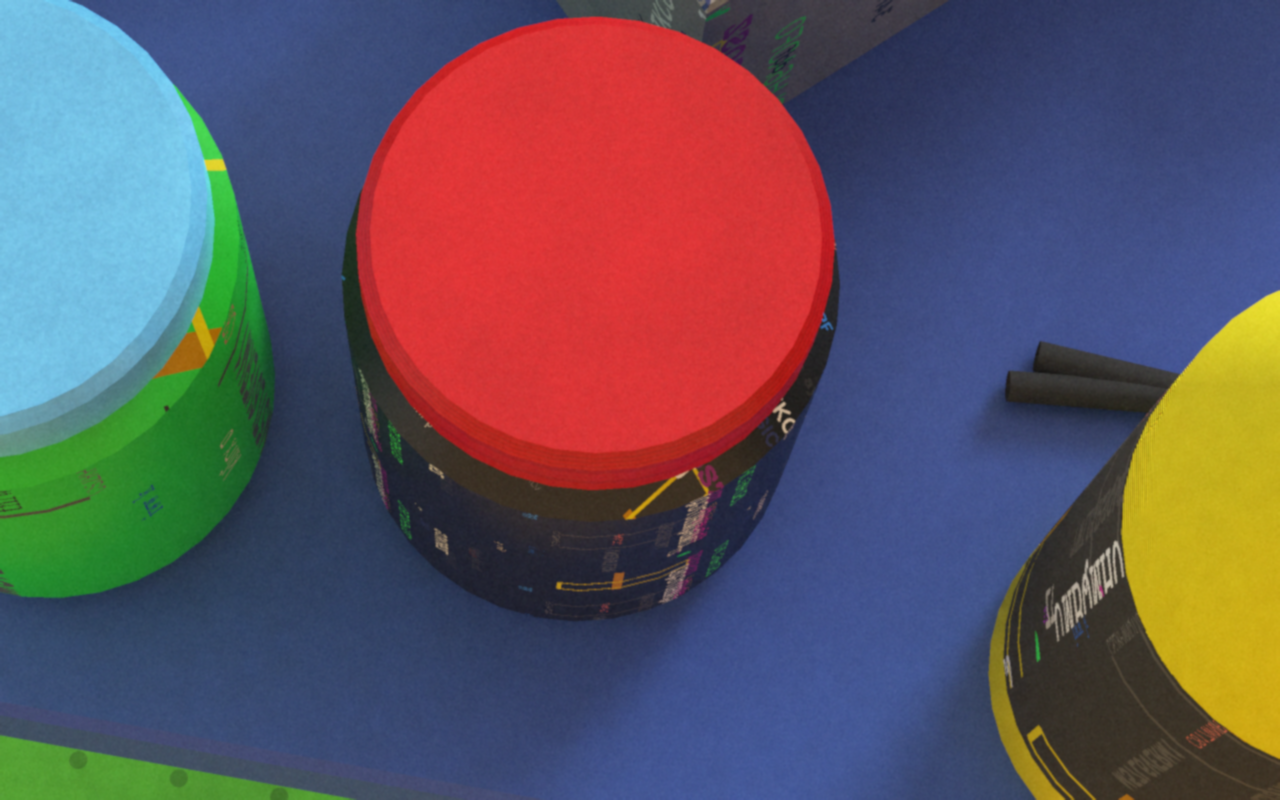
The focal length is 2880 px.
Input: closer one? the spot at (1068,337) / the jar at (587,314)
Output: The jar at (587,314), it seems.
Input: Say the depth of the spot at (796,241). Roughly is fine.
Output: About 0.40 metres from the camera.
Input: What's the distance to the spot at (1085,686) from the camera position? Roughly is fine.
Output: 0.42 metres, roughly.
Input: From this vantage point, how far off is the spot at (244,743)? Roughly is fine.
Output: That's 0.47 metres.
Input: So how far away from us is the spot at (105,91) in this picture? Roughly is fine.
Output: Its depth is about 0.40 metres.
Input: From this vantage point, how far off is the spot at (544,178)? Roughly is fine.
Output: 0.40 metres.
